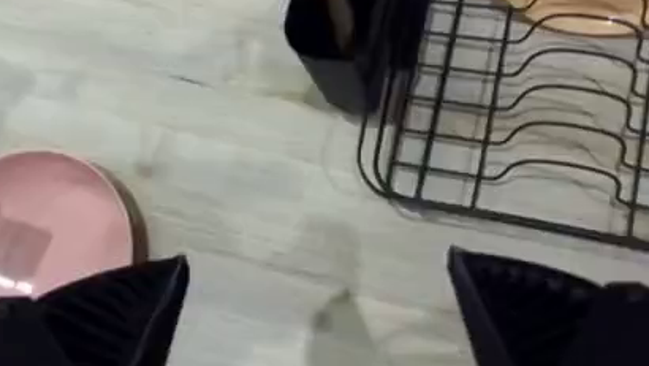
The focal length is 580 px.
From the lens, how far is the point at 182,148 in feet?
1.582

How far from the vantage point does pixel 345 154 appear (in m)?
0.465

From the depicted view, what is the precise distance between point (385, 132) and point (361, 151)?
0.024m

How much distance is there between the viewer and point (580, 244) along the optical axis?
0.429m

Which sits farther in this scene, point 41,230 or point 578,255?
point 41,230

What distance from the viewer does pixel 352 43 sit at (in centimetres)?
41.0

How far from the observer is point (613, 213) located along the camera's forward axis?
43.1 cm

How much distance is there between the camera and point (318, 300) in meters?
0.441

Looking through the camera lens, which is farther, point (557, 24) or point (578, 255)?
point (557, 24)

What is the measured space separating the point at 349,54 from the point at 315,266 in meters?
0.161

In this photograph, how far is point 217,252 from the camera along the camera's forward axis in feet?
1.506

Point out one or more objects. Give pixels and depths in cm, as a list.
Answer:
- rack (589,113): 45.1 cm
- plate (35,240): 47.9 cm

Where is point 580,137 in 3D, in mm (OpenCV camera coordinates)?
(194, -35, 448)

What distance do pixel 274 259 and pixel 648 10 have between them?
33.4 cm

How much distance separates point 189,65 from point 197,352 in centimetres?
24.0

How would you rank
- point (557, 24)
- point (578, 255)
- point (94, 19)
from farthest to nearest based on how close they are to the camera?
1. point (94, 19)
2. point (557, 24)
3. point (578, 255)

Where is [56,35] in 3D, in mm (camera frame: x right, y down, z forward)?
(-241, -132, 521)

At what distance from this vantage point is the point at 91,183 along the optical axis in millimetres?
483
